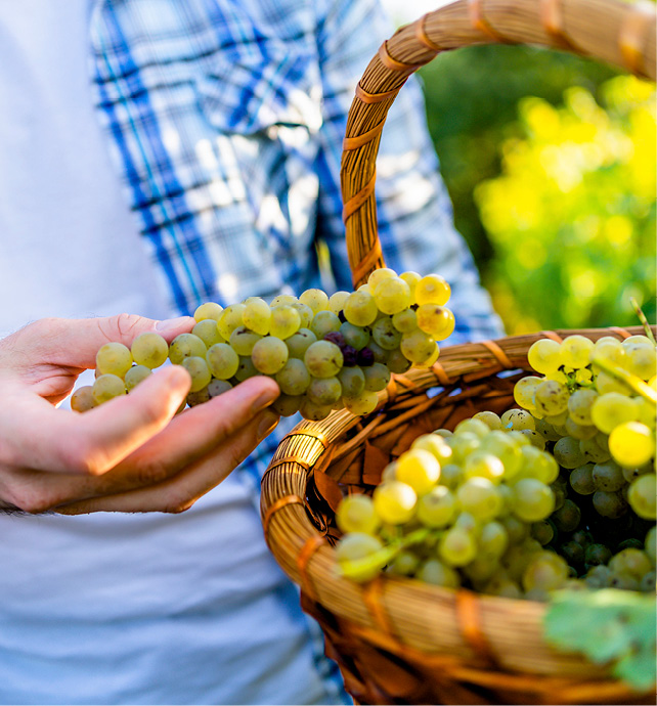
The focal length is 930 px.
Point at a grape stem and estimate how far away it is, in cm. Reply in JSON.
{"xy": [381, 556], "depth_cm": 29.8}
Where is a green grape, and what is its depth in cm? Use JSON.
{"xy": [631, 444], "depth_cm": 31.1}
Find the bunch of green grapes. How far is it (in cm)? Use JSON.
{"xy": [296, 345], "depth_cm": 35.8}
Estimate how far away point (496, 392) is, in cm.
44.9
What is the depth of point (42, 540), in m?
0.483
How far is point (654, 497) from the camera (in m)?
0.315
